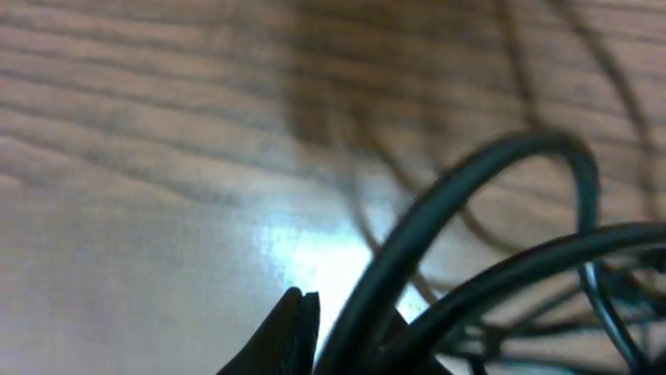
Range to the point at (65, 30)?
4.9 inches
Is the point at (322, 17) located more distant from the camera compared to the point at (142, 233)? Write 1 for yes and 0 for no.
0
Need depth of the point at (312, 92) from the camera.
5.0 inches
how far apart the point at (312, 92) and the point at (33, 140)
4.6 inches
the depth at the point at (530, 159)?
5.1 inches
